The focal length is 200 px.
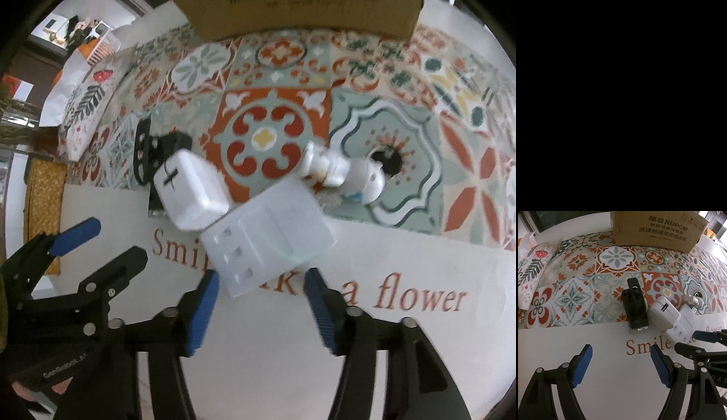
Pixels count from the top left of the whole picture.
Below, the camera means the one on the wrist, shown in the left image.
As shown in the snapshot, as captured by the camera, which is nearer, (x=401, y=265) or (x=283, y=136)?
(x=401, y=265)

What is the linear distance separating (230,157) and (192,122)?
0.06m

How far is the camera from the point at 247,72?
0.470ft

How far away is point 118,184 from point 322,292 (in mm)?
232

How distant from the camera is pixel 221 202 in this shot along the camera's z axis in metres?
0.12

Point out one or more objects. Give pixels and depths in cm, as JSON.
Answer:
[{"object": "charger", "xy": [190, 191], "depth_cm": 10.0}, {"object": "boxy white plastic block", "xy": [274, 239], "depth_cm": 11.4}]

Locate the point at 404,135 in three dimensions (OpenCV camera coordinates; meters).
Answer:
(0.104, -0.063, 0.106)

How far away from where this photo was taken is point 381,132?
112 mm

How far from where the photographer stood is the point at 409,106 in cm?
10.3

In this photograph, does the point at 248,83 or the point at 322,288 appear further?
the point at 248,83

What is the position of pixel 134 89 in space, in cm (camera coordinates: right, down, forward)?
(-18.4, -19.4, 19.6)

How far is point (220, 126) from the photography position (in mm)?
147

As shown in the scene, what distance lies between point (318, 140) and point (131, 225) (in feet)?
0.62

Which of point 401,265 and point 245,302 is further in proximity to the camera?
point 245,302

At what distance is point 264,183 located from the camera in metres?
0.14

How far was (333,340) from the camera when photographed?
67mm

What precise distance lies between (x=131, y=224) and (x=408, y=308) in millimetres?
258

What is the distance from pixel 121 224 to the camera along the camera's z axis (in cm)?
18.1
